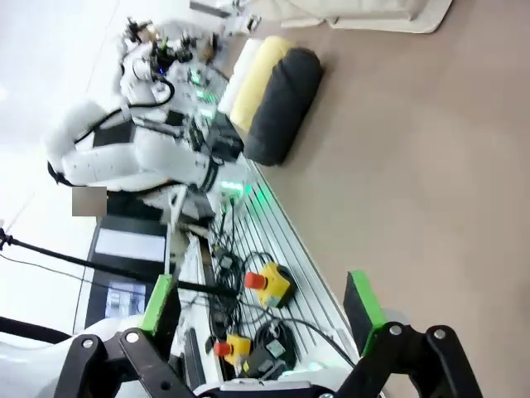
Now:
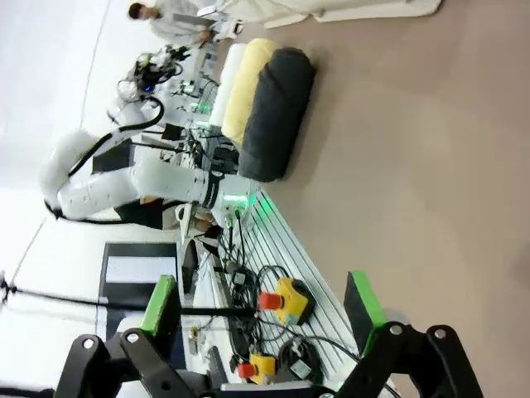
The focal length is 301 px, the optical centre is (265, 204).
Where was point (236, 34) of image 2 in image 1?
[250, 29]
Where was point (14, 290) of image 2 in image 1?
[10, 242]
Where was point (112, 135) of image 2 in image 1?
[121, 110]
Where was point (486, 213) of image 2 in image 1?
[454, 199]
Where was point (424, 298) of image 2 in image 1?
[396, 269]
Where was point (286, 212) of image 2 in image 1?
[281, 195]
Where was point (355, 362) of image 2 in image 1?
[329, 345]
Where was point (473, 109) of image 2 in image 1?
[453, 115]
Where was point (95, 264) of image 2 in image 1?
[82, 240]
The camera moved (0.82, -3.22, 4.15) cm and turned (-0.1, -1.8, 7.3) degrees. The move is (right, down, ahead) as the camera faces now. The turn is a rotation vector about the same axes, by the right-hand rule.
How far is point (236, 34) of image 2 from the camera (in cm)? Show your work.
Match in image 1: (250, 29)
Lens distortion: too large to triangulate
Depth ≈ 184.4 cm
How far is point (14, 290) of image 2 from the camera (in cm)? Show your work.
Match in image 1: (10, 242)
Lens distortion: too large to triangulate
Depth ≈ 49.8 cm
